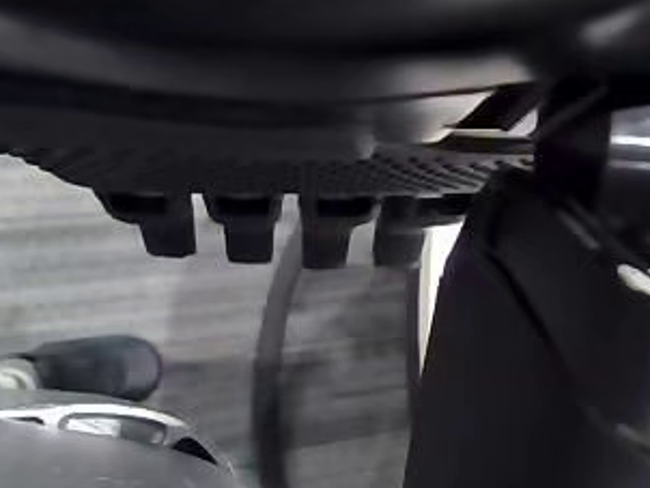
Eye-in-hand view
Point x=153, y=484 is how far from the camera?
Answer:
Around 8.9 cm
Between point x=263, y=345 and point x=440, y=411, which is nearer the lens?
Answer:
Point x=440, y=411
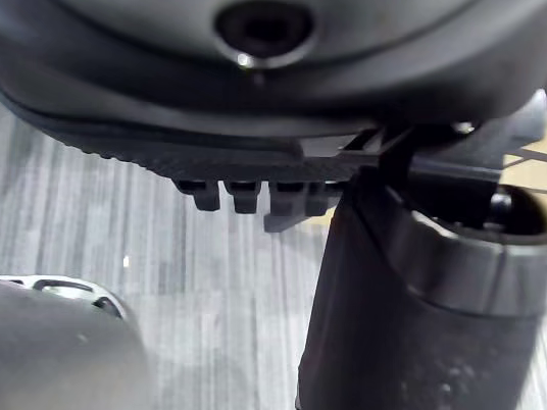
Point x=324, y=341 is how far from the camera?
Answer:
Around 6.9 cm
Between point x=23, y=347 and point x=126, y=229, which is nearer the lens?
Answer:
Point x=23, y=347
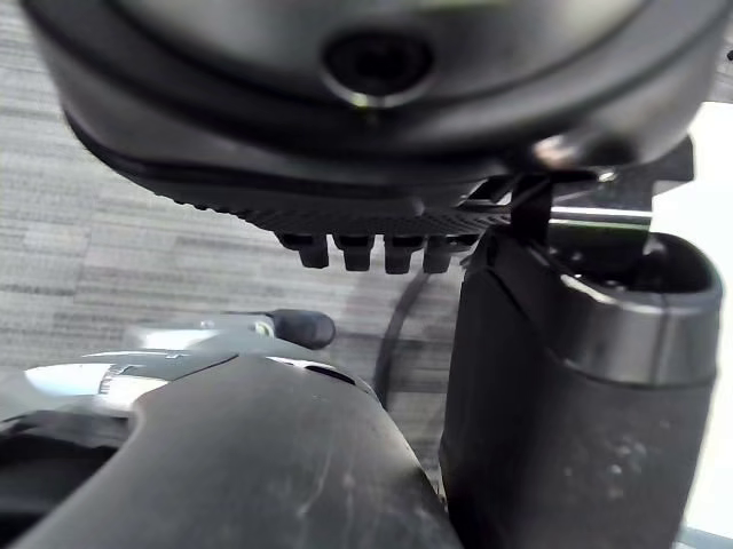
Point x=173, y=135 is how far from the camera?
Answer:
Around 4.9 cm
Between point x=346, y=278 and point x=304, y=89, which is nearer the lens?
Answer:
Point x=304, y=89
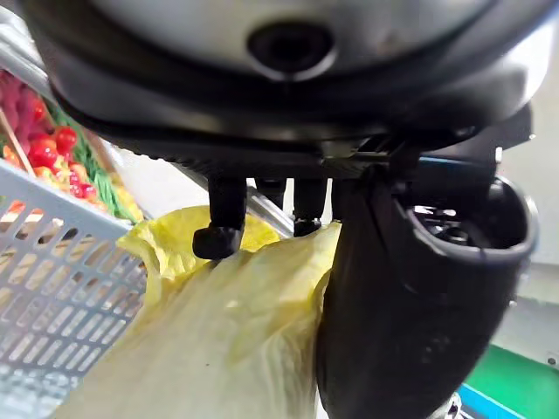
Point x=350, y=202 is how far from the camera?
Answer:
Around 7.0 cm
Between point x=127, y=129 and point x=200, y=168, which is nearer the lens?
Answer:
Point x=127, y=129
